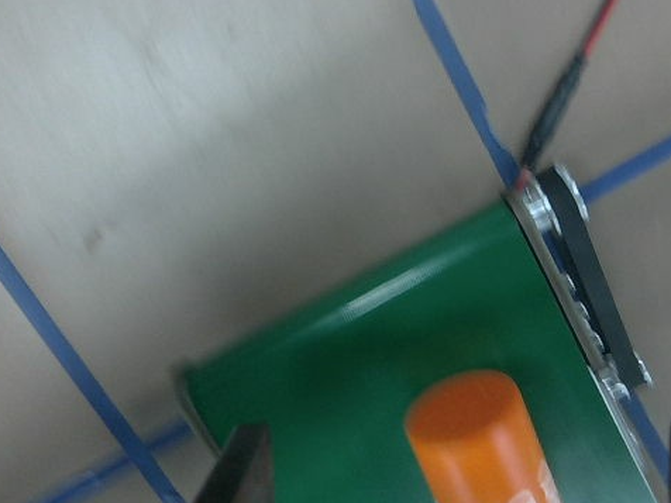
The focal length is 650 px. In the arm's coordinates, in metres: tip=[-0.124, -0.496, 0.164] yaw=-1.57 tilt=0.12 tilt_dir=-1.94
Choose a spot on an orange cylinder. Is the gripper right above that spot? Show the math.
Orange cylinder: at (471, 434)
Where the gripper would land: (417, 303)
Gap right in the image ~ 0.015 m
Gap up in the image ~ -0.040 m
Image right, in the arm's axes = (cos(yaw), sin(yaw)) = (cos(-1.57), sin(-1.57)) = (0.001, -1.000)
Image up, in the arm's axes = (-sin(yaw), cos(yaw)) = (1.000, 0.001)
Move = gap right * image right + gap up * image up = 0.015 * (0.001, -1.000) + (-0.040) * (1.000, 0.001) = (-0.040, -0.015) m
New position = tip + move = (-0.124, -0.496) + (-0.040, -0.015) = (-0.164, -0.511) m
Distance to move = sqrt((-0.040)**2 + (-0.015)**2) = 0.043 m
Lined up (within 0.02 m)? 0.043 >= 0.02, so no
